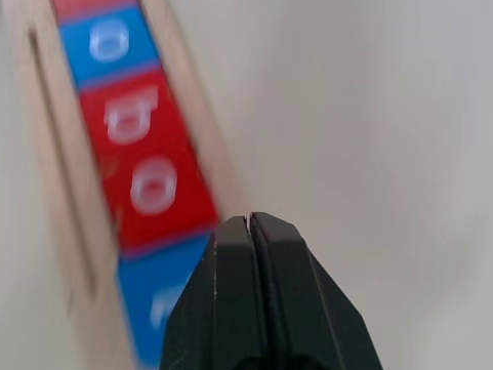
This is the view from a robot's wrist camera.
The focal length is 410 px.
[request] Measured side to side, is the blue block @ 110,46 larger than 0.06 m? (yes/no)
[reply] no
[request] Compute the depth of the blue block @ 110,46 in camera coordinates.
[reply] 0.156 m
